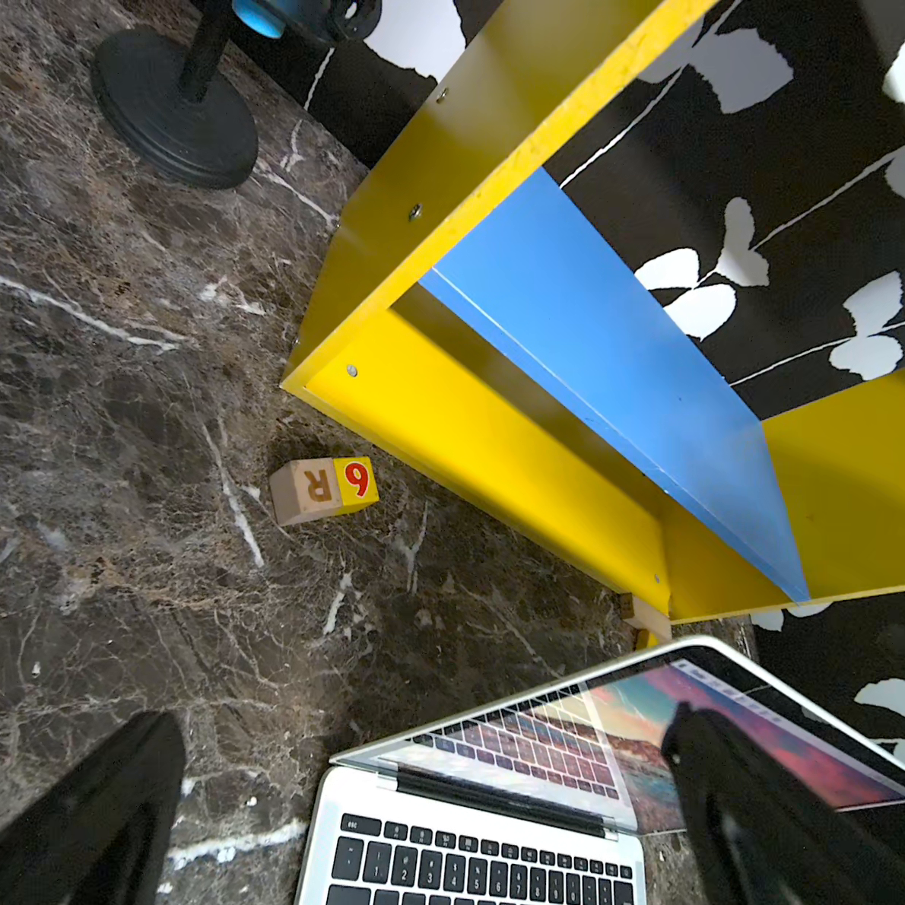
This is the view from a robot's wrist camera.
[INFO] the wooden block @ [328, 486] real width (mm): 32
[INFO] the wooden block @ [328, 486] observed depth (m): 0.31
